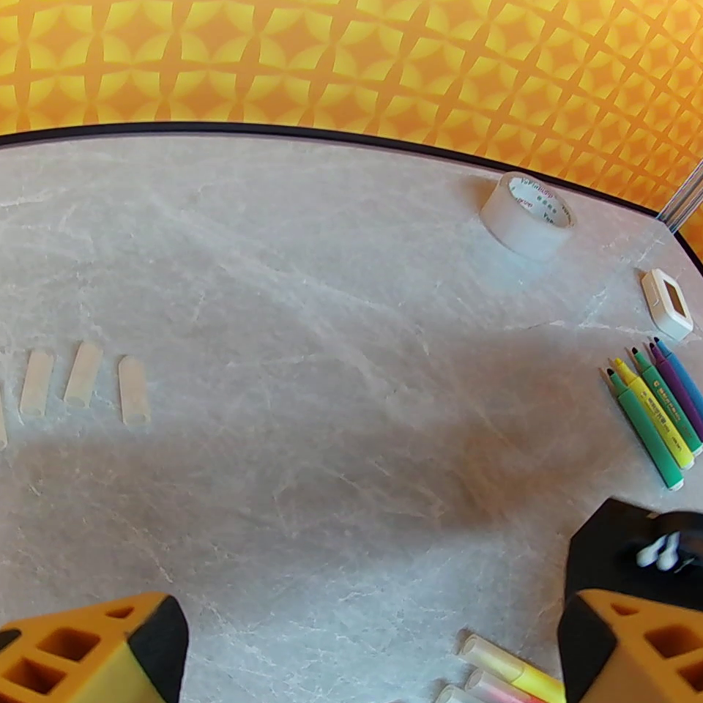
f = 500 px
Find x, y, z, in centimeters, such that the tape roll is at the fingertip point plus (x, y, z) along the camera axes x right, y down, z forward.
(15.5, -19.3, 32.6)
